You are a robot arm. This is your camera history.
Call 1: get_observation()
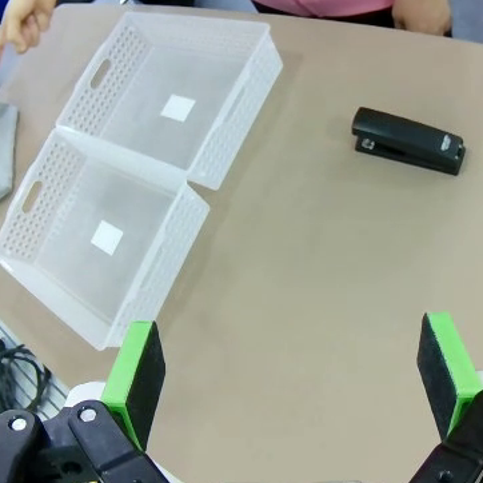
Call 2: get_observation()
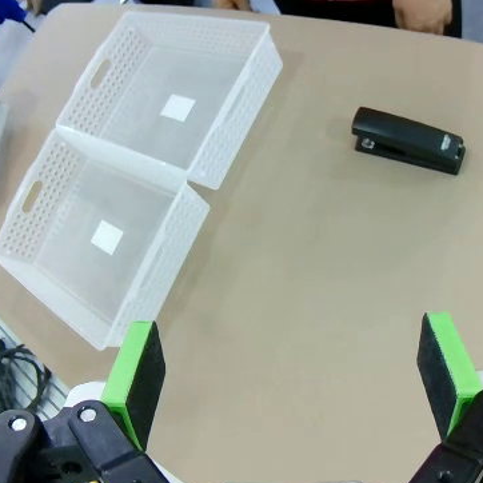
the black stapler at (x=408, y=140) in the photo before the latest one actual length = 11.8 cm.
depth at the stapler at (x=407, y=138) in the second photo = 46.8 cm.
